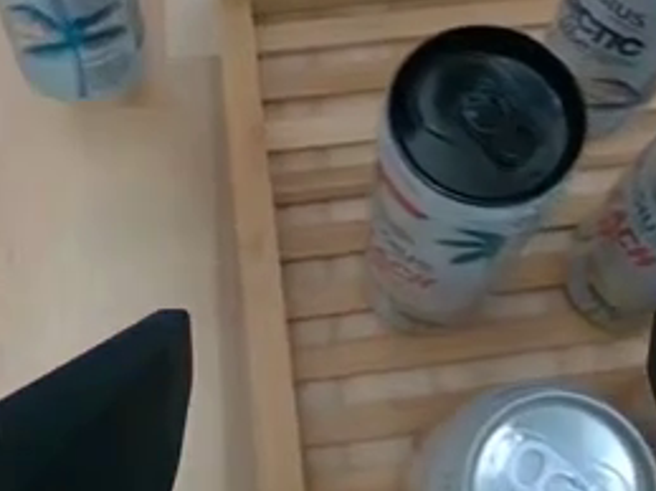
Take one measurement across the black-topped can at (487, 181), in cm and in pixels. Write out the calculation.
True size ≈ 4.8 cm
Edges: (381, 169), (557, 190)
Size in the image = √((557 - 381)² + (190 - 169)²) = 177 px
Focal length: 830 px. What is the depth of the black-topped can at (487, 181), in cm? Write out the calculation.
Depth = focal length · true size / size in the image = 830 · 4.8 / 177 = 22.5 cm
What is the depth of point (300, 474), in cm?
32.4
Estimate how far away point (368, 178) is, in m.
0.387
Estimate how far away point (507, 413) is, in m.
0.231
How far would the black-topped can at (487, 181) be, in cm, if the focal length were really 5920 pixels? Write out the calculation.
Depth = focal length · true size / size in the image = 5920 · 4.8 / 177 = 160.5 cm
